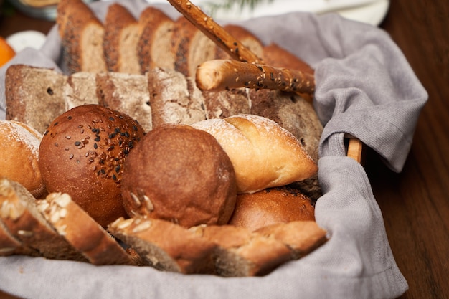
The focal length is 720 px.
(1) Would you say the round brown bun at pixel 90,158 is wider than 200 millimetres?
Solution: No
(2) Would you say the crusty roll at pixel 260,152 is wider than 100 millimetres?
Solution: No
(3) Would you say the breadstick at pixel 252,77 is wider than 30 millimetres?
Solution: No
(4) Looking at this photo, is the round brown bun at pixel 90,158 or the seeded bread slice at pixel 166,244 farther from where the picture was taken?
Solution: round brown bun
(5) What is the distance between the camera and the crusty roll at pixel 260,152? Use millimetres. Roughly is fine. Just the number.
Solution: 519
